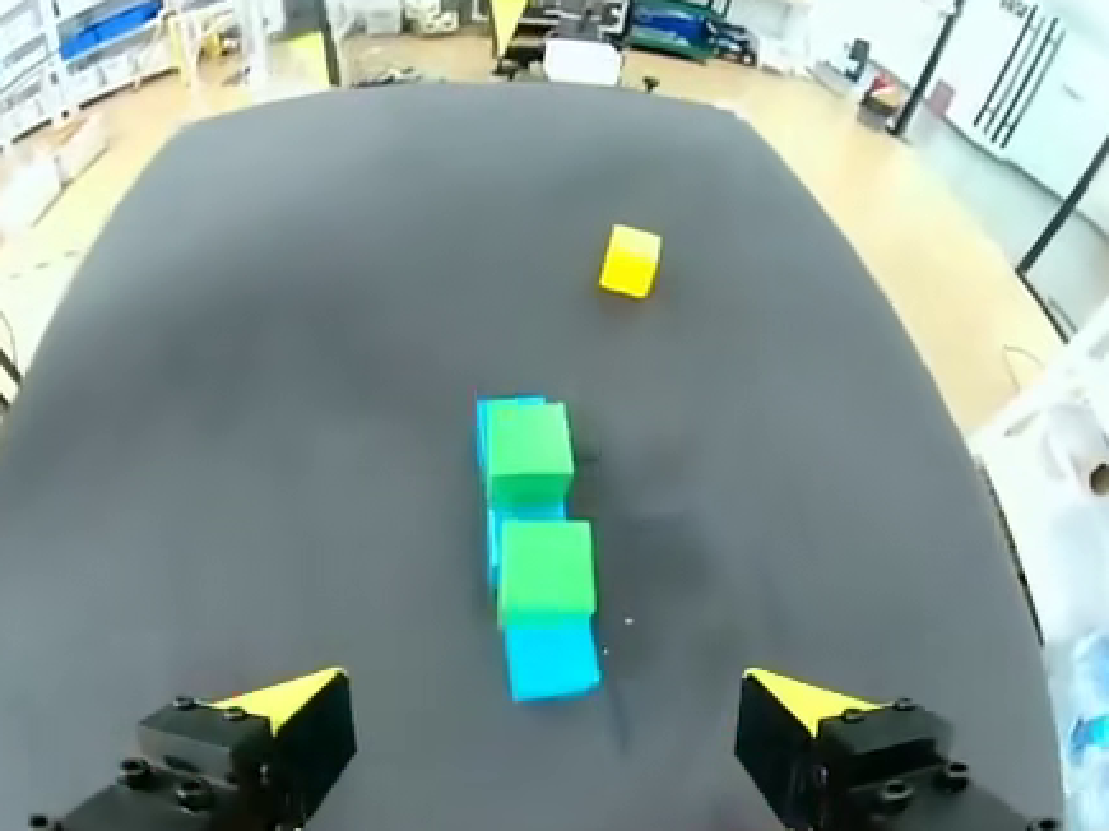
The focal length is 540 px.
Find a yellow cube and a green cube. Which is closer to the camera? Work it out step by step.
Yellow cube: at (636, 251), depth ≈ 29.8 cm
Green cube: at (544, 585), depth ≈ 16.8 cm
Comparison: 16.8 < 29.8
Answer: green cube
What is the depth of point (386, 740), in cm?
19.0
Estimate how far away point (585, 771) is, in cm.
19.5
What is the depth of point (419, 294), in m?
0.299
